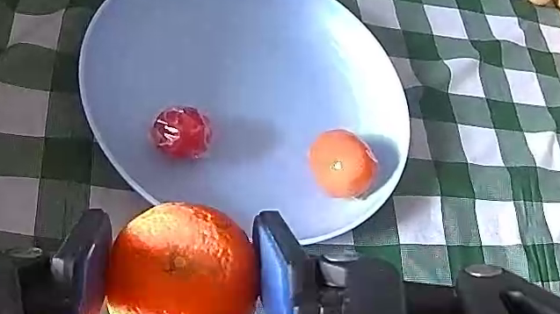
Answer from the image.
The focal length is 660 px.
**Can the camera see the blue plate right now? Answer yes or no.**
Yes.

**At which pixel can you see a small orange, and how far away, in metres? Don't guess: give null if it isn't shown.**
343,163, 0.336 m

